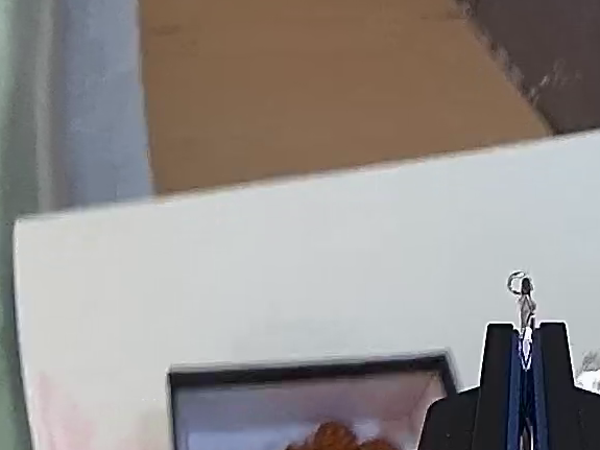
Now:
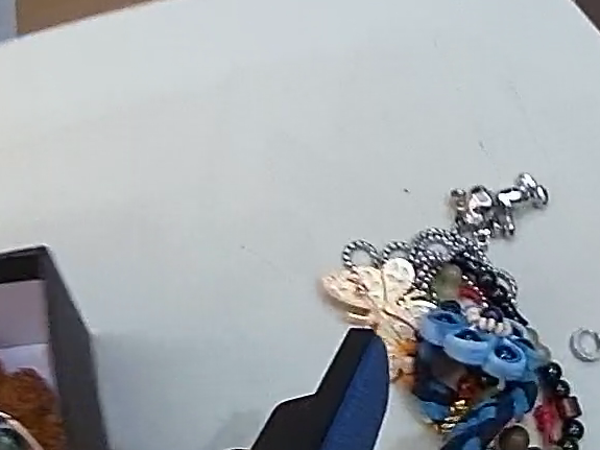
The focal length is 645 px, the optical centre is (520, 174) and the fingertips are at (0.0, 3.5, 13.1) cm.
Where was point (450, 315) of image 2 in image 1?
out of view
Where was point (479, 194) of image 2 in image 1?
out of view
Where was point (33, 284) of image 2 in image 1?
[415, 378]
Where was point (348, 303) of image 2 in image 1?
[595, 393]
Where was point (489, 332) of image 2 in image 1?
out of view
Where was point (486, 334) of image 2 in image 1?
out of view
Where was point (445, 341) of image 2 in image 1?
out of view
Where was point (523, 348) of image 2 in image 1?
out of view
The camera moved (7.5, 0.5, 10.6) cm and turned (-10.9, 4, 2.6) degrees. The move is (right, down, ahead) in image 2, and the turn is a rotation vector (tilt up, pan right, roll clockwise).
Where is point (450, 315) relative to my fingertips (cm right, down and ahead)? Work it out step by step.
Same point in image 1: out of view, so can't triangulate
Depth: about 19.8 cm
Right of the camera = (x - centre x) * depth / focal length = (450 - 520) * 19.8 / 645 = -2.1 cm
Down from the camera = (y - centre y) * depth / focal length = (315 - 174) * 19.8 / 645 = 4.3 cm
Offset = (right, down, depth) - fingertips = (-2.1, 4.3, 19.8) - (0.0, 3.5, 13.1) = (-2.1, 0.8, 6.7) cm
Between the fingers? no
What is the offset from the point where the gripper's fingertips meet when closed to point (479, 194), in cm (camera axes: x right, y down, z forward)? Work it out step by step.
Same point in image 1: out of view, so can't triangulate
Depth: about 24.6 cm
Right of the camera = (x - centre x) * depth / focal length = (479 - 520) * 24.6 / 645 = -1.6 cm
Down from the camera = (y - centre y) * depth / focal length = (194 - 174) * 24.6 / 645 = 0.8 cm
Offset = (right, down, depth) - fingertips = (-1.6, 0.8, 24.6) - (0.0, 3.5, 13.1) = (-1.6, -2.7, 11.5) cm
Between the fingers? no
